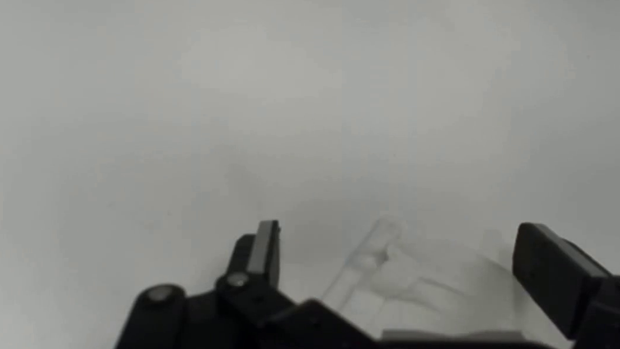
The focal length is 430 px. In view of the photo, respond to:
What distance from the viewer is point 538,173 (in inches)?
7.07

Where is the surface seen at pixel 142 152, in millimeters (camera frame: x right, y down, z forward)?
(-65, -8, 168)

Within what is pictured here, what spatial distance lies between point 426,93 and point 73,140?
5.55 inches

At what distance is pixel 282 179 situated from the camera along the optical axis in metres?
0.171

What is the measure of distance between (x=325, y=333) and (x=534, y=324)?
12.3 cm

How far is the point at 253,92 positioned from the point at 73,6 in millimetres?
78

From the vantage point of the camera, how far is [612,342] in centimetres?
8.7

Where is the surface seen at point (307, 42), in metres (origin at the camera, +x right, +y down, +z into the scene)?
(-0.001, -0.054, 0.180)

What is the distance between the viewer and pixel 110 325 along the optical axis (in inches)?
6.27

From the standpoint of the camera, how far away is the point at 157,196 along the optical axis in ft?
0.546

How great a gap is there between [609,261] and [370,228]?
10.1 cm

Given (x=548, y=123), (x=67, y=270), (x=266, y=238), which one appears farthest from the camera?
(x=548, y=123)

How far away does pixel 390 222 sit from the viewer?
172mm

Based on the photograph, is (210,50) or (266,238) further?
(210,50)

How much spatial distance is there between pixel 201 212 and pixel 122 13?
86 millimetres

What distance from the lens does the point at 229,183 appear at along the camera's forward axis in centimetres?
17.0

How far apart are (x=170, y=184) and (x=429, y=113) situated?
0.355 ft

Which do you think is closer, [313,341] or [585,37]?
[313,341]

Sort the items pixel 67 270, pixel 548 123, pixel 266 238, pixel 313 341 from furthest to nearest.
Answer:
pixel 548 123
pixel 67 270
pixel 266 238
pixel 313 341

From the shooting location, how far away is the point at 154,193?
0.547ft

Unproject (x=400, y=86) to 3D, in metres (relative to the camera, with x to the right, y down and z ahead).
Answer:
(0.038, -0.036, 0.180)

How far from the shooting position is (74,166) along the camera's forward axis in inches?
6.52
